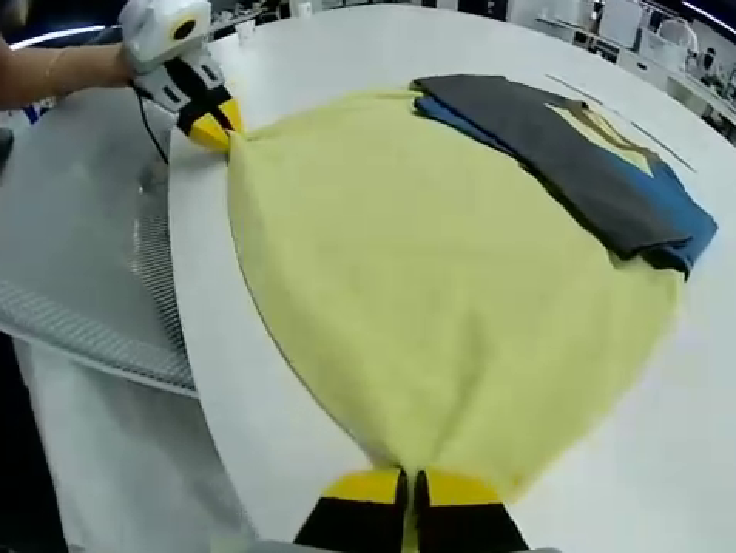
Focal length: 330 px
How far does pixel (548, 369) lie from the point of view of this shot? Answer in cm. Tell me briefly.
The depth of pixel (548, 369) is 12.6 cm.
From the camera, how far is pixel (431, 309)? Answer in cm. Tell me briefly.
Pixel (431, 309) sits 15.1 cm from the camera.
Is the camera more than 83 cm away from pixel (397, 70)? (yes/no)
no
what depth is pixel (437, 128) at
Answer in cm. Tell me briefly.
The range from the camera to pixel (437, 128) is 26.6 cm.
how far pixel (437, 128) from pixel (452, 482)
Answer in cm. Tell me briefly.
In the real scene, pixel (437, 128) and pixel (452, 482) are separated by 27.0 cm, point to point.
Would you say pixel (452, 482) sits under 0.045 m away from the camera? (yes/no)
no
